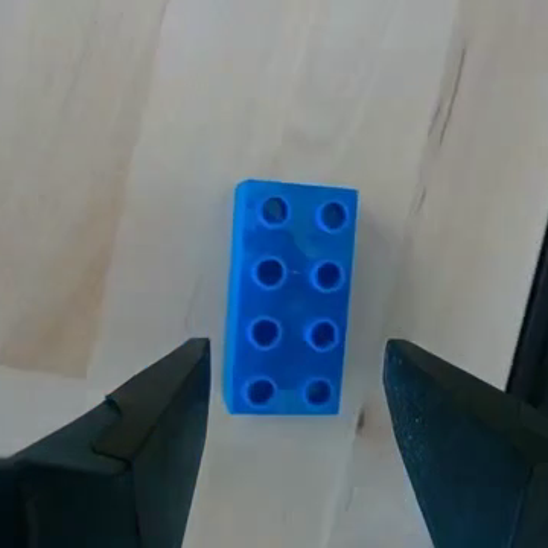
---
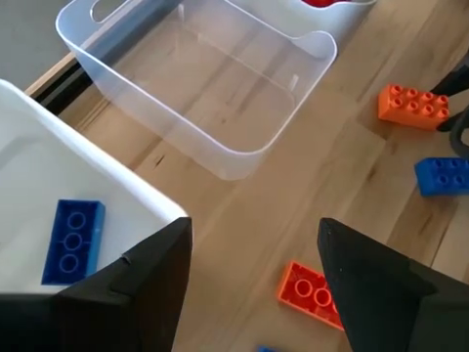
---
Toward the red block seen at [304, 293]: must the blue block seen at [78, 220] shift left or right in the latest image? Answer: right
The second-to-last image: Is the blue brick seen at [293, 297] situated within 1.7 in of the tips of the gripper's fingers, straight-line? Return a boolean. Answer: true
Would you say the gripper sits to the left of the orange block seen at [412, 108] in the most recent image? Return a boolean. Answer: true
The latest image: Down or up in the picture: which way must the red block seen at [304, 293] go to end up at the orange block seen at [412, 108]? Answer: up
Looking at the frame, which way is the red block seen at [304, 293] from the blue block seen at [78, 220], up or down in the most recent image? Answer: down
